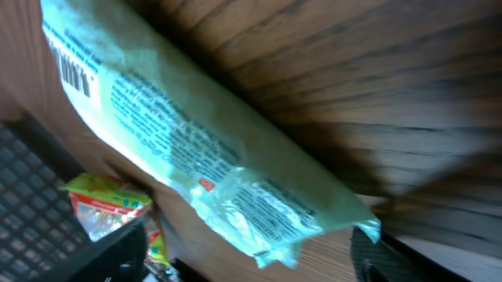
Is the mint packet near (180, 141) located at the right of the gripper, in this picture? nope
